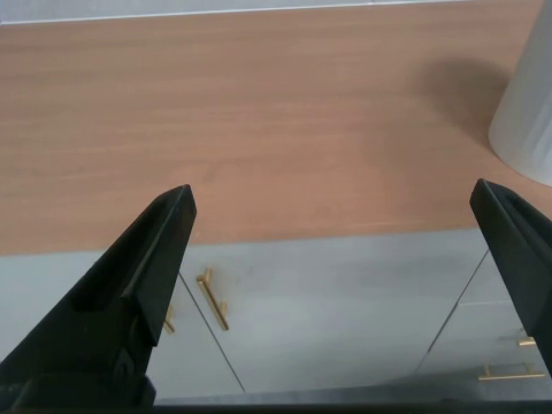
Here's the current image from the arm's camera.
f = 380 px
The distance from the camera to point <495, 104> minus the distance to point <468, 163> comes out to 3 inches.
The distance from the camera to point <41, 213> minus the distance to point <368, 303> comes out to -5 inches.
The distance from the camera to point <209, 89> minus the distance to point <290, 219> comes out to 8 inches.
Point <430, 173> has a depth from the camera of 18 inches.
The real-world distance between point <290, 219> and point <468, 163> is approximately 10 inches.
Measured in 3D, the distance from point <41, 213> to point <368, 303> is 19 inches.
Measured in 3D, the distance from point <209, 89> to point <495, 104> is 18 inches.
